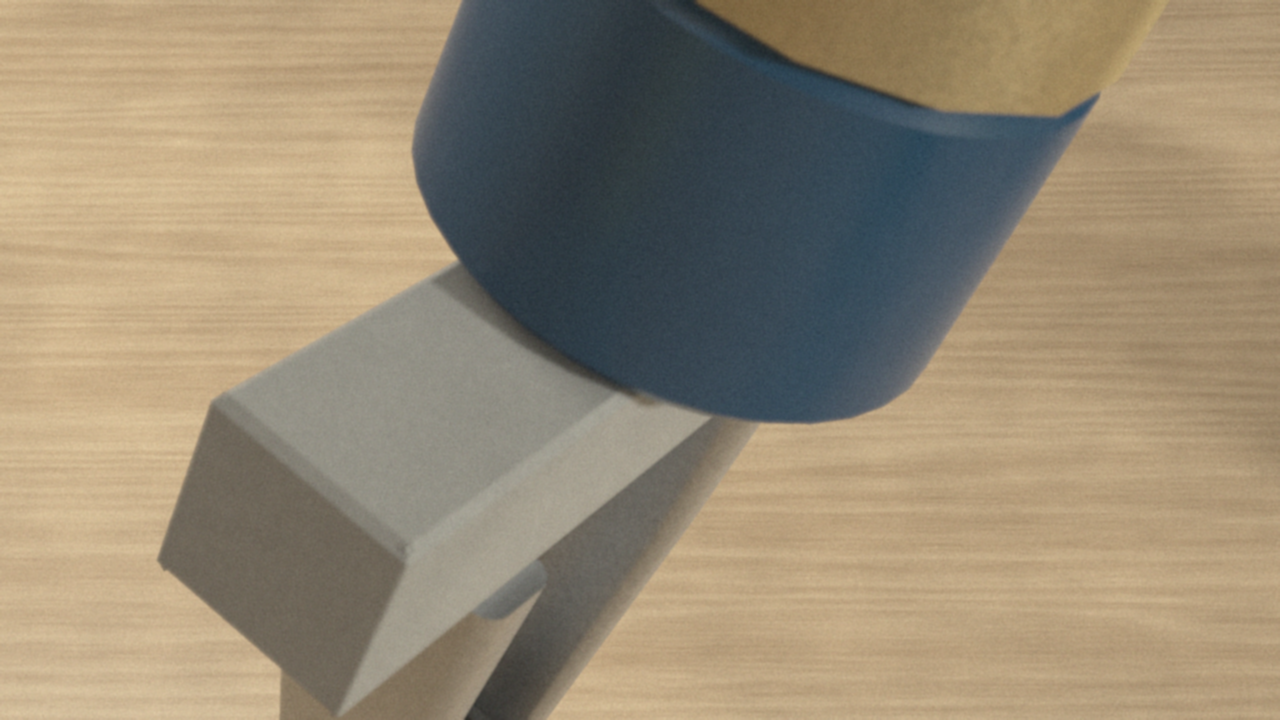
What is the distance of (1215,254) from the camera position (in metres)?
0.559

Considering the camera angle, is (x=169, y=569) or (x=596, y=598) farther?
(x=596, y=598)

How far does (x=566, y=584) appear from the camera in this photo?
0.978ft

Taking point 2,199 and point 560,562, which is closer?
point 560,562

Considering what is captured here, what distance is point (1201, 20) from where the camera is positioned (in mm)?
640

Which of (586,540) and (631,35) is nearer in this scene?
(631,35)

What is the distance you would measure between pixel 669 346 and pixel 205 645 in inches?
11.44

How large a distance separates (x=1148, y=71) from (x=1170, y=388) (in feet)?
0.464

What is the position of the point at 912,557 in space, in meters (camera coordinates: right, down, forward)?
(0.066, 0.048, 0.482)

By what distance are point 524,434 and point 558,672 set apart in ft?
0.352

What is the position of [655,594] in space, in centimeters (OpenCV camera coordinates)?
(0.4, 5.6, 47.5)

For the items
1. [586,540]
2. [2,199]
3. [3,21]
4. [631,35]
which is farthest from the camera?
[3,21]

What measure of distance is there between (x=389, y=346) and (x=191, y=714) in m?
0.274

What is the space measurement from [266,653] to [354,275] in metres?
0.366

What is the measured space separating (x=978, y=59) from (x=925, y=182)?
15 millimetres

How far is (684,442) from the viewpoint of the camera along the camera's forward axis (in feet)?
0.921

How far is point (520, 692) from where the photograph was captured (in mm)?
305

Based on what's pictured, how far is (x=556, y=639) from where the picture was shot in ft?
0.986

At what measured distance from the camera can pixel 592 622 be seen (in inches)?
11.71

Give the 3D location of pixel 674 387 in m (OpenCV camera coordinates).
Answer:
(0.004, 0.003, 0.208)

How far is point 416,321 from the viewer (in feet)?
0.683

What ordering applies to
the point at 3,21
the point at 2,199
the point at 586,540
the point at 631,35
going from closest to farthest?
the point at 631,35
the point at 586,540
the point at 2,199
the point at 3,21

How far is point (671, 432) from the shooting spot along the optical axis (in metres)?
0.242
